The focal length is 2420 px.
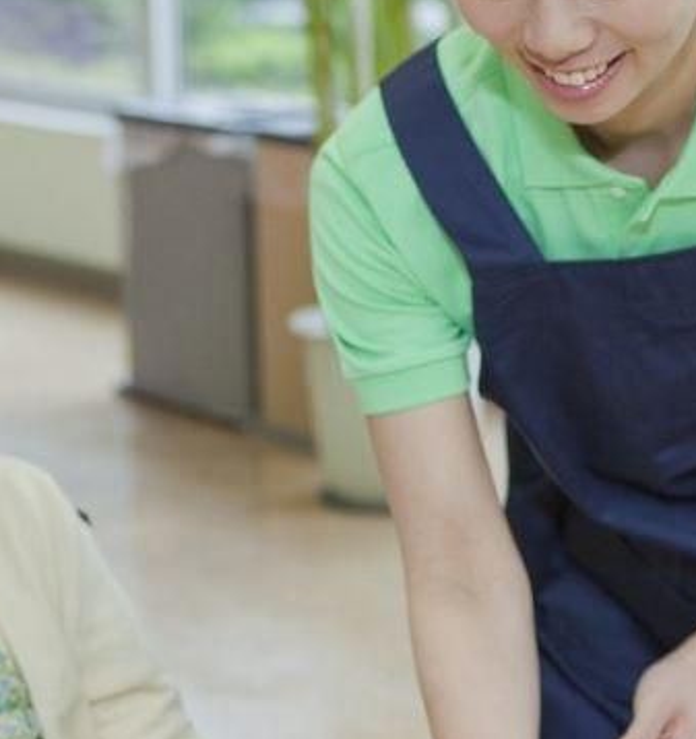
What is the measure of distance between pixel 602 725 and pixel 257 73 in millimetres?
5484

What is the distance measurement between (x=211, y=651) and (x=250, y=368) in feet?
5.72

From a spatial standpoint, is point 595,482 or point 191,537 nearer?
point 595,482

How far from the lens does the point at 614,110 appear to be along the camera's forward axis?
5.18 feet

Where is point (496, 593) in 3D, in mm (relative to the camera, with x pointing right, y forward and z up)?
(109, 1762, -164)

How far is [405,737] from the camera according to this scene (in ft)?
12.8

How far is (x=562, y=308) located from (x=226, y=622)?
284cm

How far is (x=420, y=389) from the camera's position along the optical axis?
1.73 metres

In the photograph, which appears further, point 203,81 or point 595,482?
point 203,81

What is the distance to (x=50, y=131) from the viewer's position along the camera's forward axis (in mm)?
7780

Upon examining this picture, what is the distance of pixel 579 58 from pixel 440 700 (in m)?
0.48

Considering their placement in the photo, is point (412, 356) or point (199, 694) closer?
point (412, 356)

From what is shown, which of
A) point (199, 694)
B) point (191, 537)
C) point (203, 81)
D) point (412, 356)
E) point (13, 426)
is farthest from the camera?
point (203, 81)

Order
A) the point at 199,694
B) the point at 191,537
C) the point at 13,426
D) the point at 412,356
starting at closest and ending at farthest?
the point at 412,356
the point at 199,694
the point at 191,537
the point at 13,426

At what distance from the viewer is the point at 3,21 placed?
27.6ft

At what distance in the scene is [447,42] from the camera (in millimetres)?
1789

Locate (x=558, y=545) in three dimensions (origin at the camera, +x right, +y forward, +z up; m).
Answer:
(0.17, 1.94, -0.14)

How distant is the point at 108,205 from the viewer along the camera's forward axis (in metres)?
7.62

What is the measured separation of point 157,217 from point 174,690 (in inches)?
165

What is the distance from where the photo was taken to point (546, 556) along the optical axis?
194 centimetres

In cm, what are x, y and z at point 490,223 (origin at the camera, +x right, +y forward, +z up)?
(10, 174, 10)

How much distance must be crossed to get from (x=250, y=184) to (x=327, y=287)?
4.10 meters

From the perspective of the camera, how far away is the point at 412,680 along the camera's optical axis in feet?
13.7
